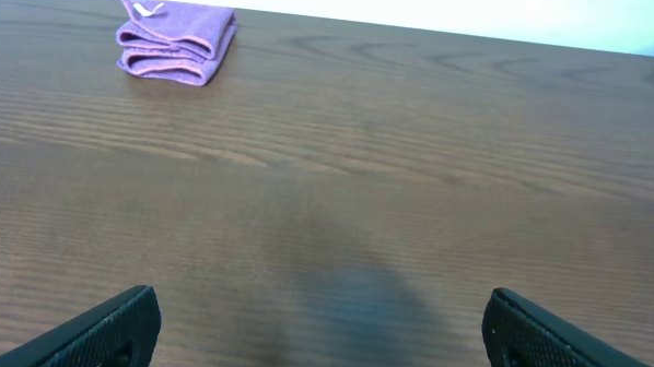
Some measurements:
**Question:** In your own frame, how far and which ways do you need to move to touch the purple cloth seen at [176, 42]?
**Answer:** 15.3 cm to the left, 4.0 cm up and 33.4 cm forward to get there.

